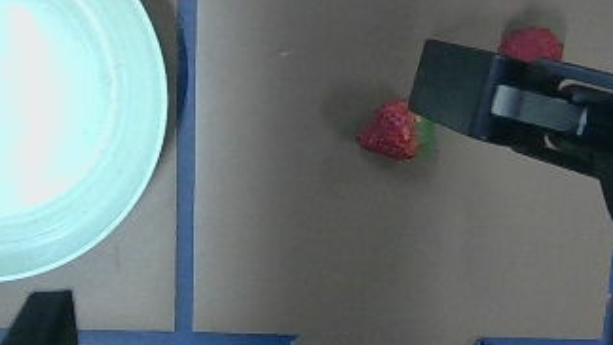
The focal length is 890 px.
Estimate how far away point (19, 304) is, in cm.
48.4
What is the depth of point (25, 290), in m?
0.482
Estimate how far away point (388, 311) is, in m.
0.488
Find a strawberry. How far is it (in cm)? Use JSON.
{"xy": [395, 133], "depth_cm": 43.6}
